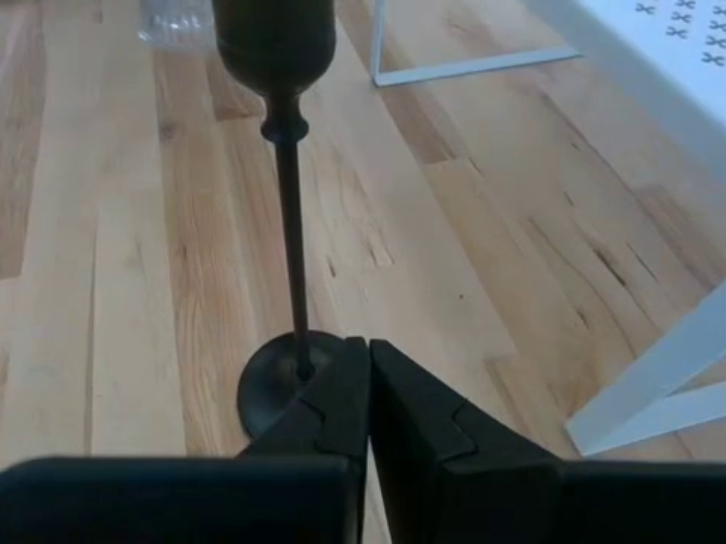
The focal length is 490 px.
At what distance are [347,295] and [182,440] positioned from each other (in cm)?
11.4

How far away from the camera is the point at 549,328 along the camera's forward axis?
10.75 inches

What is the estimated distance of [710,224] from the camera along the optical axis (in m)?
0.327

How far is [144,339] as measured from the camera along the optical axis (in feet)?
0.826

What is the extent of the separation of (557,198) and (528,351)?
12.1cm

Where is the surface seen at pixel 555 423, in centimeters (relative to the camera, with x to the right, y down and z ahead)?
(9.2, 7.3, 24.2)

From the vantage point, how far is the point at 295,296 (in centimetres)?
16.7

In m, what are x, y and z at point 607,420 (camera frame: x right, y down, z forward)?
(0.101, 0.062, 0.213)

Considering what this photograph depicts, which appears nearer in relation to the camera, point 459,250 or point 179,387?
point 179,387

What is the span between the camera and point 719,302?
0.490 ft

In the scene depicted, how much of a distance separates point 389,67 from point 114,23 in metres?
0.264

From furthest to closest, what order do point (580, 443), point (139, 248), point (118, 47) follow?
point (118, 47)
point (139, 248)
point (580, 443)

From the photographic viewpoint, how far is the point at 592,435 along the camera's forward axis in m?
0.225

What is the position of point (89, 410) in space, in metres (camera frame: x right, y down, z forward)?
(-0.133, 0.067, 0.227)

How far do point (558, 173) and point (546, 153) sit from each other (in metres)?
0.020

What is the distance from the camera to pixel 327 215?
0.313 meters

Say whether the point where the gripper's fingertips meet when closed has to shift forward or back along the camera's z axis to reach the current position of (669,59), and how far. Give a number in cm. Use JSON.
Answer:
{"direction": "forward", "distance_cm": 4.2}

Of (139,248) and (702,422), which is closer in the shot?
(702,422)

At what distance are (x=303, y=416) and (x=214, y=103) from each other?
361 mm

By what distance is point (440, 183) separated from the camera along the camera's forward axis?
336 millimetres

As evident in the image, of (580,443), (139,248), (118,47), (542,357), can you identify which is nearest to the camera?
(580,443)

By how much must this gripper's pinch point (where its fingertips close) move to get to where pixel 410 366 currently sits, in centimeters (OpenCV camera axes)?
(0.7, -0.3, -2.1)

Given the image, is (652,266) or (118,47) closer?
(652,266)

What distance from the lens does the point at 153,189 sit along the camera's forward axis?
0.318 meters

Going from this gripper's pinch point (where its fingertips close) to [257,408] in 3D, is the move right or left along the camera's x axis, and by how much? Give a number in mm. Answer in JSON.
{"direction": "left", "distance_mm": 50}

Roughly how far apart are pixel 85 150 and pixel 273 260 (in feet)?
0.571

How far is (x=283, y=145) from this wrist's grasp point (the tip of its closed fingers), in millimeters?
53
